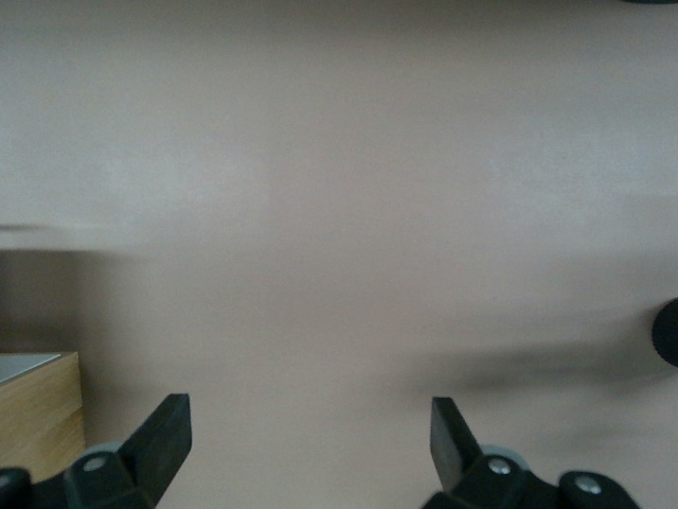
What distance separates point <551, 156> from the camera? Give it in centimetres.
The depth is 51.4cm.
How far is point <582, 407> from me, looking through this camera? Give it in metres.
I'd say 0.538m.
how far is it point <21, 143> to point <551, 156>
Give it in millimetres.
That's roughly 672mm.
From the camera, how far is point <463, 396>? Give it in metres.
It's about 0.537m away.
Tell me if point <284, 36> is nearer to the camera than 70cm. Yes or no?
Yes
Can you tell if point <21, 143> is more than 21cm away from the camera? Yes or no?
Yes
